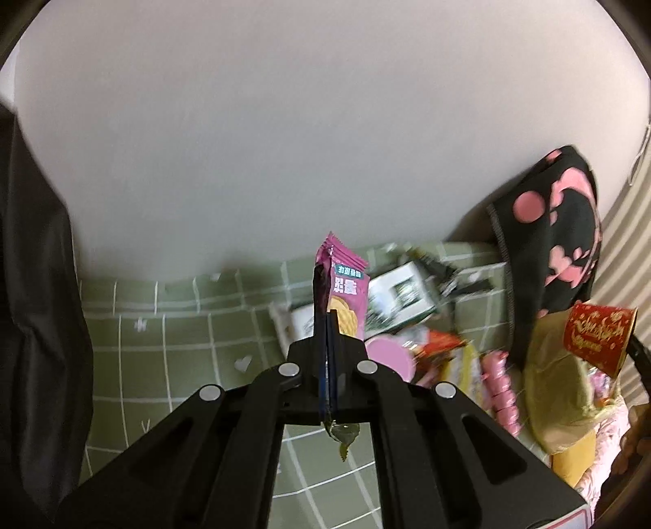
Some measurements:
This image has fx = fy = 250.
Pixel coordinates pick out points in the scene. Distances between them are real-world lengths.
<question>What is the direct line distance between the point at (480, 318) and the point at (294, 162)? Round it. Don't use digits.</question>
<answer>twenty-nine centimetres</answer>
<question>So how far away from us is the green checked cloth at (162, 346) in this picture? Round it. Don't use digits. Don't guess: give None if it isn't shown.</question>
<answer>nineteen centimetres</answer>
<question>Depth reading at the red wrapper at (440, 349)? Round it. Don't use digits. Don't guess: give None if it isn't shown.</question>
<answer>twenty-one centimetres</answer>
